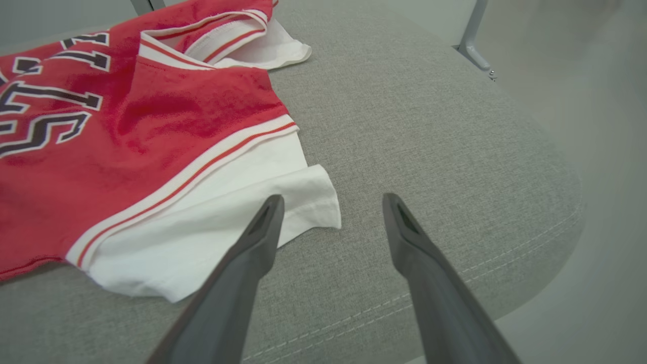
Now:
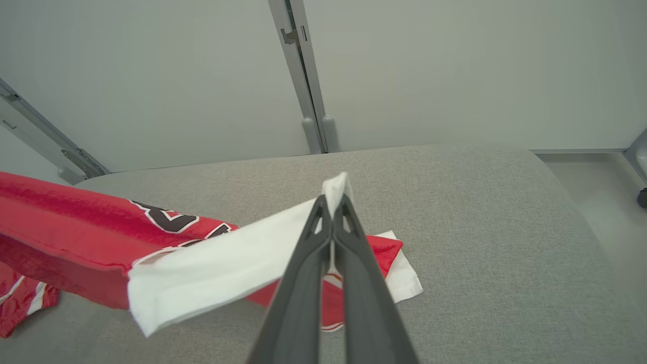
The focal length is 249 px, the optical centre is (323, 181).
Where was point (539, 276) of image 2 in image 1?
[387, 42]
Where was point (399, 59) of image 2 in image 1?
out of view
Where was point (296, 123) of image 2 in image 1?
hidden
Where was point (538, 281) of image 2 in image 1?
[386, 45]
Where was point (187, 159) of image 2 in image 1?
out of view
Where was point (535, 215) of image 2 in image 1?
[379, 15]
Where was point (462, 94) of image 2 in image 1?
out of view
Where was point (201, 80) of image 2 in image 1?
out of view
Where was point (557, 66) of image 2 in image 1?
out of view
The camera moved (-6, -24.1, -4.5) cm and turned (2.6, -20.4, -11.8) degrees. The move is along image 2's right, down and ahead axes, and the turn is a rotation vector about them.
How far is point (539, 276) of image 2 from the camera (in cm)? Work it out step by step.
In image 1: (387, 42)
Lens distortion: too large to triangulate
Estimated depth ≈ 29.6 cm
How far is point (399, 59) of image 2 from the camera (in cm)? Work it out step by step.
In image 1: out of view, so can't triangulate
Estimated depth ≈ 63.2 cm
